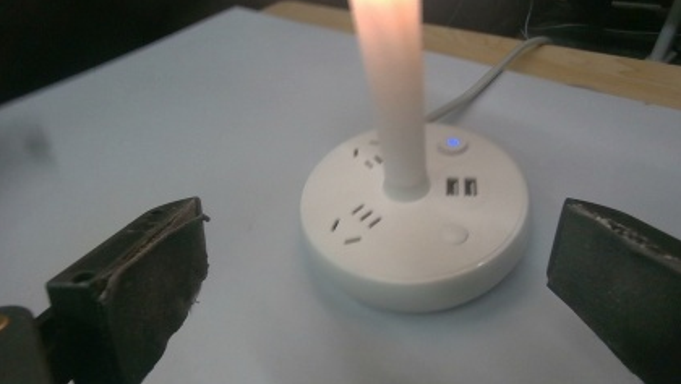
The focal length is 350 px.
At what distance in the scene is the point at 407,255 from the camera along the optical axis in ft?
0.50

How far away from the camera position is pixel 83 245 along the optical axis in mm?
243

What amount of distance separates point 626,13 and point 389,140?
192.1 cm

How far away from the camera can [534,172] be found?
0.702ft

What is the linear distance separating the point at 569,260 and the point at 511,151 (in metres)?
0.17

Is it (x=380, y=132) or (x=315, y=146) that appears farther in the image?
(x=315, y=146)

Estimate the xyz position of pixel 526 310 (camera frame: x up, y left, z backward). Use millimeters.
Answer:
(-53, -83, -156)

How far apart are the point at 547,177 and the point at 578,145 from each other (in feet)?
0.12

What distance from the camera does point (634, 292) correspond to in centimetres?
6.8

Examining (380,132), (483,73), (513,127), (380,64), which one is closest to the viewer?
(380,64)

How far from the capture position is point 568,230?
0.266 feet

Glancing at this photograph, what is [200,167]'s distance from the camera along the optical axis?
28.2cm

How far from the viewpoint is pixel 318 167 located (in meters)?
0.21

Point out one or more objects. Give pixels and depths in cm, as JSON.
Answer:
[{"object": "white stem", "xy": [394, 94], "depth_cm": 13.6}, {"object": "hub", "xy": [414, 232], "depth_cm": 16.1}, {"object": "small blue light", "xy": [451, 143], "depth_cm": 19.6}]

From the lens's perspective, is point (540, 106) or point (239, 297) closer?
point (239, 297)

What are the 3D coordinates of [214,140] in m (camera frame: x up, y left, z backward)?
(0.046, 0.110, -0.309)

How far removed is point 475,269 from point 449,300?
0.02 meters

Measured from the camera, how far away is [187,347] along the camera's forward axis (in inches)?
6.85
